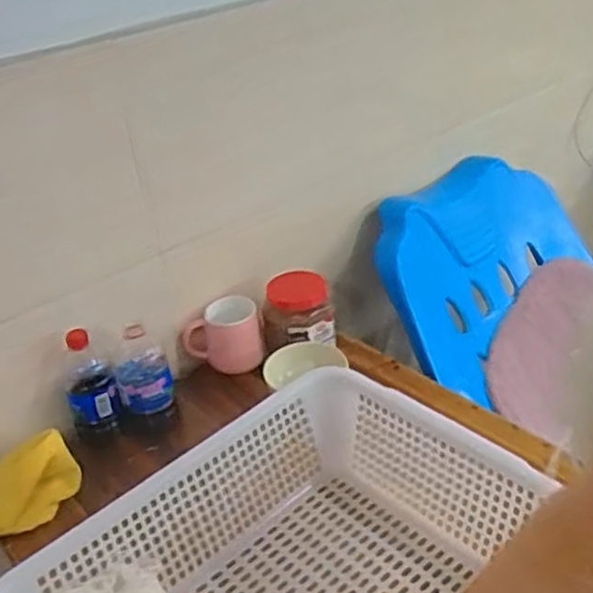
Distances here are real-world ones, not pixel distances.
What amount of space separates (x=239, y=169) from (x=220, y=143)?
57mm

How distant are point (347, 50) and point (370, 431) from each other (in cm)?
63.0

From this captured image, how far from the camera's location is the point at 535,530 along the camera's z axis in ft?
0.611

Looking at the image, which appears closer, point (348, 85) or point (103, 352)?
point (103, 352)

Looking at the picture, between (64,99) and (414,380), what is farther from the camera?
(414,380)

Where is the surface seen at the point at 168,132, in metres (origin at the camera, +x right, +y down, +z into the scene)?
(-0.183, -0.235, 1.039)

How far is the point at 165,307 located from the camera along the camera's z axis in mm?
1063

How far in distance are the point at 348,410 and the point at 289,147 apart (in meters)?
0.499

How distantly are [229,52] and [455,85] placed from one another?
1.729ft

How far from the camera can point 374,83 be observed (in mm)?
1252

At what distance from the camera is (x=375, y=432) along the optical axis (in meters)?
0.893

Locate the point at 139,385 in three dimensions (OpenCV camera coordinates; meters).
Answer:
(-0.213, 0.121, 0.997)

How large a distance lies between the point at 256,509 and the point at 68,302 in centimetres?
36.7

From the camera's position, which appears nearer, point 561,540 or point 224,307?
point 561,540

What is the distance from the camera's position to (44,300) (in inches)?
37.58

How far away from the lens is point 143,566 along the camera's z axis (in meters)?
0.767

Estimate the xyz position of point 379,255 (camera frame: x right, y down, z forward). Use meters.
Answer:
(0.144, -0.071, 1.277)

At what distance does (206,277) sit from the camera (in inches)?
43.40

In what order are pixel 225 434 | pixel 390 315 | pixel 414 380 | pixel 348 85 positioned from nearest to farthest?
pixel 225 434, pixel 414 380, pixel 348 85, pixel 390 315

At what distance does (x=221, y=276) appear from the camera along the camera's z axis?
1122 mm

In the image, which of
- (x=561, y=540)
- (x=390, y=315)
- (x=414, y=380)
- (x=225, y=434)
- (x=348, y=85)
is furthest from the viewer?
(x=390, y=315)

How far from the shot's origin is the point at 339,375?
881 millimetres

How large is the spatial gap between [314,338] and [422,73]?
1.817 ft
